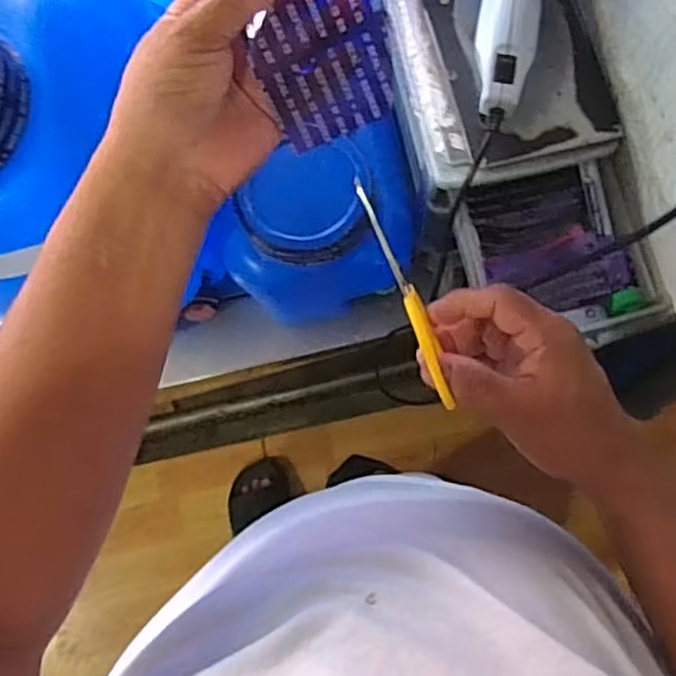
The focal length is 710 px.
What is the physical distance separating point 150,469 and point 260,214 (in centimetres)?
99.3

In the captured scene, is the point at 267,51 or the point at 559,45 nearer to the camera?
the point at 267,51

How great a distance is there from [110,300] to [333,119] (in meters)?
0.15

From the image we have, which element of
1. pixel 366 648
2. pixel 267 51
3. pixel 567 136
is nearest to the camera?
pixel 366 648

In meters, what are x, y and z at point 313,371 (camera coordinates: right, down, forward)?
(-0.043, 0.060, 1.474)

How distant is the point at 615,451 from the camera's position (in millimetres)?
354

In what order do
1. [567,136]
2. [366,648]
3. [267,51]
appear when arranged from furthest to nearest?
1. [567,136]
2. [267,51]
3. [366,648]

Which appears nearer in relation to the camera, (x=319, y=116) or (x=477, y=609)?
(x=477, y=609)

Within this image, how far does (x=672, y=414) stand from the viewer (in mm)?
1492

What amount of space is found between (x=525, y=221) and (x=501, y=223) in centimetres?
2.2

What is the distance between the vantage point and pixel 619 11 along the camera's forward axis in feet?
1.56

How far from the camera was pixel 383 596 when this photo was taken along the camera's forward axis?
0.33 meters

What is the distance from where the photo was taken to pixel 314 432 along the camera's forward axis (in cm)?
141.5

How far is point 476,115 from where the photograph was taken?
0.53 m

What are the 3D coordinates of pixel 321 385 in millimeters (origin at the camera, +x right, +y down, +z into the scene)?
(-26, 88, 1470)

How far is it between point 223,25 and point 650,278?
1.242 ft

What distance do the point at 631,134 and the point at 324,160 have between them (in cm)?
23.6

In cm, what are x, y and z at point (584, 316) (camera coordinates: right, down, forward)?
(19.3, -1.8, 53.1)

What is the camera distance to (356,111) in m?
0.37

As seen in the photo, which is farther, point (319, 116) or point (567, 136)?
point (567, 136)

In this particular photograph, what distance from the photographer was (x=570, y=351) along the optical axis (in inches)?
14.24

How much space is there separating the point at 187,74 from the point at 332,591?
0.24m

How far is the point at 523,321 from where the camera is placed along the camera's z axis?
0.37 m
